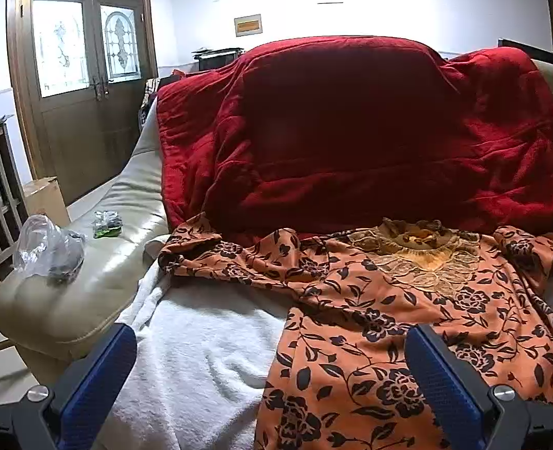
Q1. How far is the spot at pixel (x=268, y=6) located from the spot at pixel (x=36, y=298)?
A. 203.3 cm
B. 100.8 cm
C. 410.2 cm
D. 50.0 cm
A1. C.

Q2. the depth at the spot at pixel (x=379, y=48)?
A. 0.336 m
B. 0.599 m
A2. B.

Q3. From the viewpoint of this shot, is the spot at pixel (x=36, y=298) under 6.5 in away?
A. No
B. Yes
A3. A.

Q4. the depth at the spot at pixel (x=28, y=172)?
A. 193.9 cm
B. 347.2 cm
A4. A.

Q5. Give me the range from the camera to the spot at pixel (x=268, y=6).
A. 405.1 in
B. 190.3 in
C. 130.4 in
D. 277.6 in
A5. C.

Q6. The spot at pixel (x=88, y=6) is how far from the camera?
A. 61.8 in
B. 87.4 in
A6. B.

